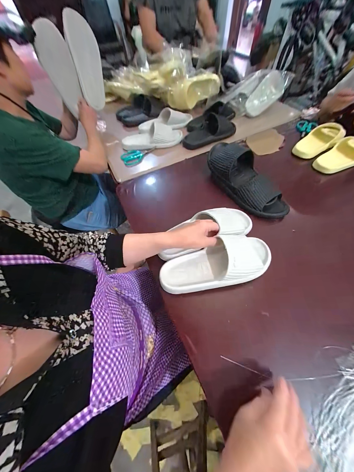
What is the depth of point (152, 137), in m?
0.65
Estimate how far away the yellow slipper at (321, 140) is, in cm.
63.9
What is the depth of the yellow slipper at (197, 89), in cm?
78.4
